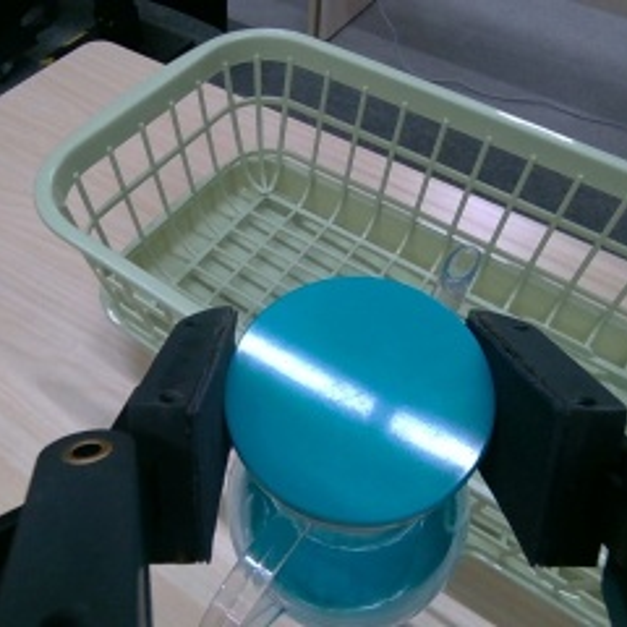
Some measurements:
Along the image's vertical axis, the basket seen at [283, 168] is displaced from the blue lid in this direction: up.
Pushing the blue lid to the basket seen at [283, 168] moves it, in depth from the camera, farther
